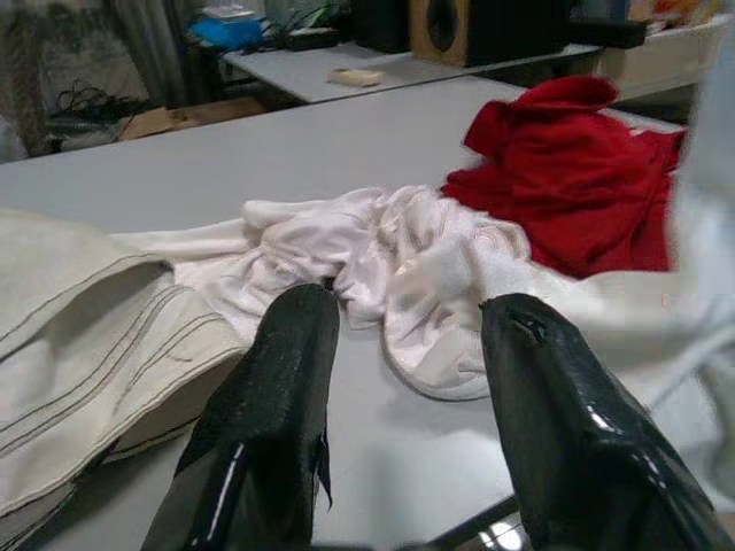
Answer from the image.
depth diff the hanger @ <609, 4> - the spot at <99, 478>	Not visible.
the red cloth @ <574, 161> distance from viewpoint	39.6 centimeters.
